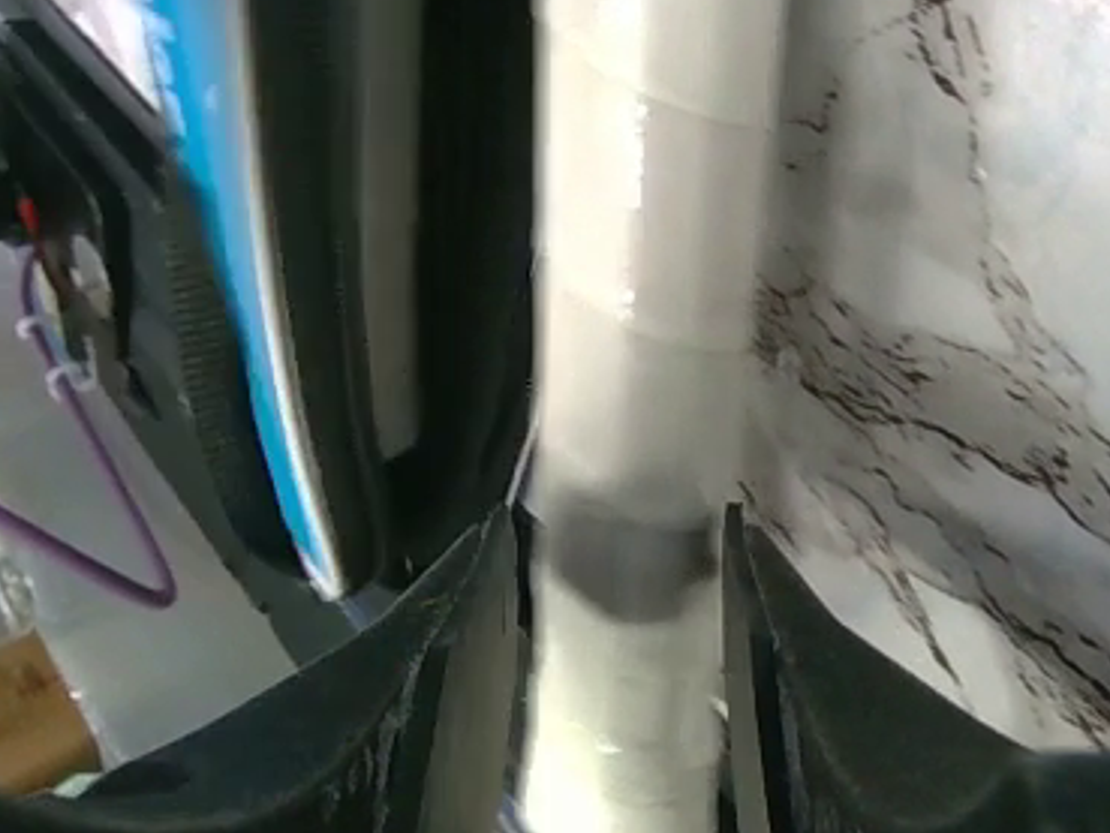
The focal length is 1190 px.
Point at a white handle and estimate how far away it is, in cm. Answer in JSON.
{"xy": [660, 205], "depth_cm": 12.3}
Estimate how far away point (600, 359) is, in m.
0.131
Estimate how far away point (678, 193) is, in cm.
12.3
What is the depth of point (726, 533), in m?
0.146
